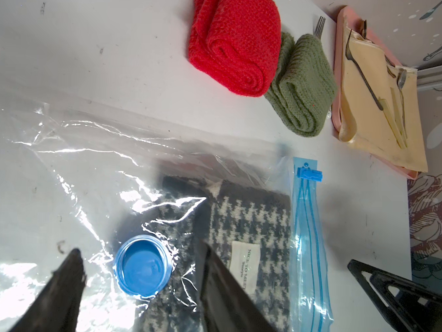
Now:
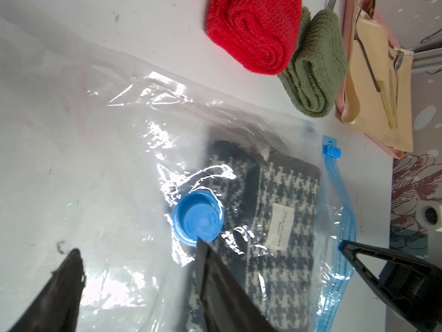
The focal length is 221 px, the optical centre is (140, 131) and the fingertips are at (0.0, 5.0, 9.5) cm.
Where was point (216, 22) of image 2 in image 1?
[196, 50]
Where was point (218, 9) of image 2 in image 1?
[197, 39]
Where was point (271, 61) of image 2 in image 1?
[253, 84]
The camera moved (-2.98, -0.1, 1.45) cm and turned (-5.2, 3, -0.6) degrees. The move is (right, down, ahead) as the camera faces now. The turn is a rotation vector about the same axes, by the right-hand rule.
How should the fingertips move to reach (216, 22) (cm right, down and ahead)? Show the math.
Match in image 1: (196, 50)
Lens distortion: small
Without the rotation = (196, 50) rotated by (5.2, -3, 0.6) degrees = (187, 28)
Shift in x = 187 - 216 = -29 px
Pixels from centre = 187 - 140 = 47 px
Depth = (focal length · move right - pixels from centre · move ahead) / shift = (221 · (-2.98) - 47 · 1.45) / (-29) = (-658.58 - 68.15) / (-29) = -726.73 / (-29) = 25.1 cm
Right of the camera ≈ 8.7 cm
Down from the camera ≈ -11.6 cm
From the fingertips = (right, down, depth) - fingertips = (8.7, -11.6, 25.1) - (0.0, 5.0, 9.5) = (8.7, -16.6, 15.6) cm
If I closed now, would that point be between the fingertips? no
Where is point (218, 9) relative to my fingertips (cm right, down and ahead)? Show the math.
Match in image 1: (197, 39)
Lens distortion: small
Without the rotation = (197, 39) rotated by (5.2, -3, 0.6) degrees = (188, 16)
Shift in x = 188 - 218 = -30 px
Pixels from centre = 188 - 140 = 48 px
Depth = (focal length · move right - pixels from centre · move ahead) / shift = (221 · (-2.98) - 48 · 1.45) / (-30) = (-658.58 - 69.6) / (-30) = -728.18 / (-30) = 24.3 cm
Right of the camera ≈ 8.6 cm
Down from the camera ≈ -12.5 cm
From the fingertips = (right, down, depth) - fingertips = (8.6, -12.5, 24.3) - (0.0, 5.0, 9.5) = (8.6, -17.5, 14.8) cm
If I closed now, would that point be between the fingertips? no
